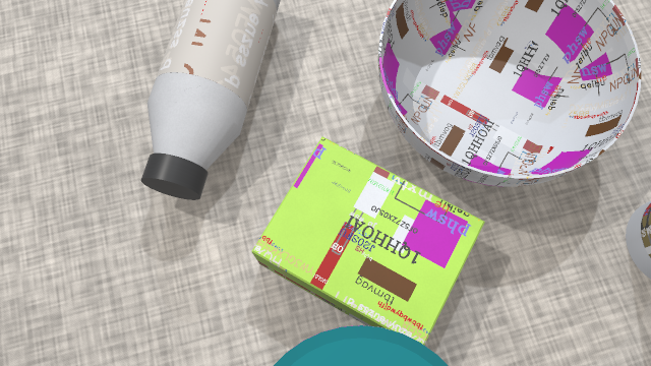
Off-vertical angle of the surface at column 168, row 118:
61 degrees
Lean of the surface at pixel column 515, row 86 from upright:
90 degrees
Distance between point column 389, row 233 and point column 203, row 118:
0.10 m
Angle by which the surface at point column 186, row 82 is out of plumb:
88 degrees
